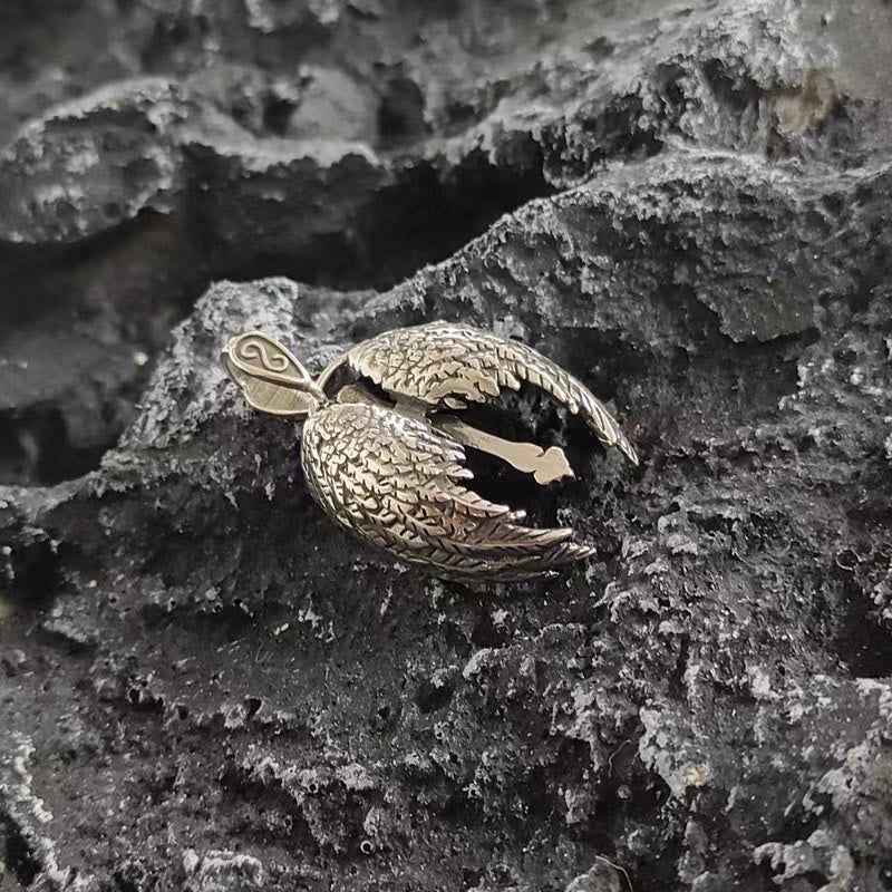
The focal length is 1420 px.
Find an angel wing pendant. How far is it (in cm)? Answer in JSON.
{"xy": [423, 443], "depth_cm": 14.5}
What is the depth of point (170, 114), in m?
0.186
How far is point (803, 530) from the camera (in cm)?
13.8
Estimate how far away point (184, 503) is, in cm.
16.1
